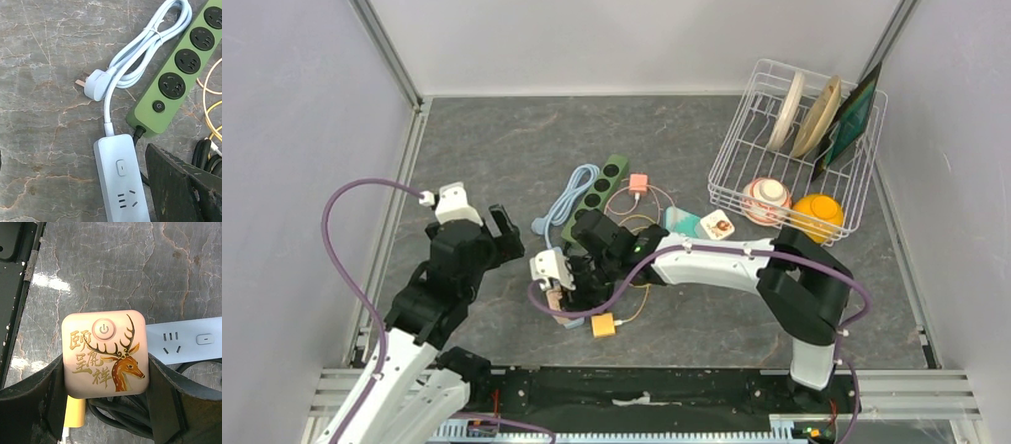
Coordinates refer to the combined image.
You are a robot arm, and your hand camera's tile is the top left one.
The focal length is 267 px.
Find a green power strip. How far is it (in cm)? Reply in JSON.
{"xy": [187, 57], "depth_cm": 35.3}
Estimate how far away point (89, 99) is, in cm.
34.4
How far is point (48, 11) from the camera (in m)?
0.356
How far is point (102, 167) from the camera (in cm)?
30.3
